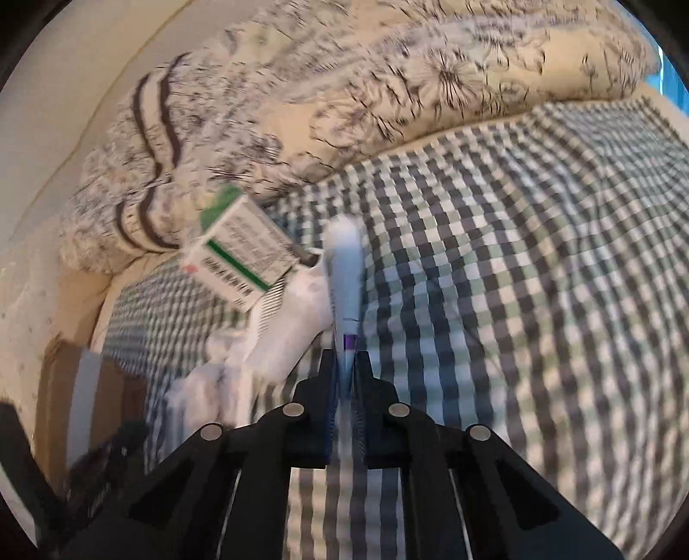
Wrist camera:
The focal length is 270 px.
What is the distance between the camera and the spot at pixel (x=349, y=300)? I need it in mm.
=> 122
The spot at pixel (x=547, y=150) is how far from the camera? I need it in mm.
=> 162
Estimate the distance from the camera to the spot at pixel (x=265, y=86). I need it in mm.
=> 354
